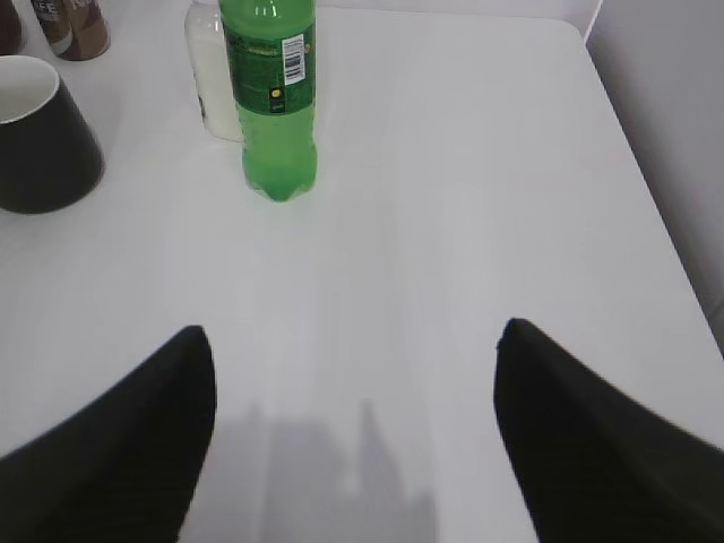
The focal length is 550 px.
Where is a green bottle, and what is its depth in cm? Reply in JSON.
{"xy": [269, 33], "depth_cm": 33.1}
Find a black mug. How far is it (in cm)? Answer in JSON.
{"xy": [51, 158], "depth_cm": 39.9}
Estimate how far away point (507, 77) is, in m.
0.557
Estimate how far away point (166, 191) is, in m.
0.450
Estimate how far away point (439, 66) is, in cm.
56.3
